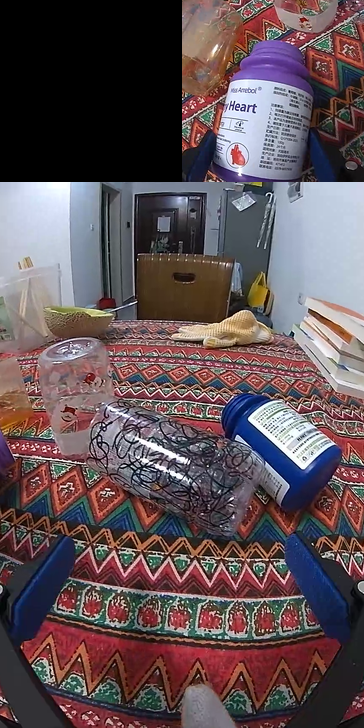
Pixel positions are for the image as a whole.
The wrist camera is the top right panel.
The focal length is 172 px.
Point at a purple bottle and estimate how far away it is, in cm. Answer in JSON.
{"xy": [265, 119], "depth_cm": 9.4}
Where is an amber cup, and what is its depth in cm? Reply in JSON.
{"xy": [195, 43], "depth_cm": 13.2}
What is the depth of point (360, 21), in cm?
15.6
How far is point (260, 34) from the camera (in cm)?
19.1
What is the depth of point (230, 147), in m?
0.09
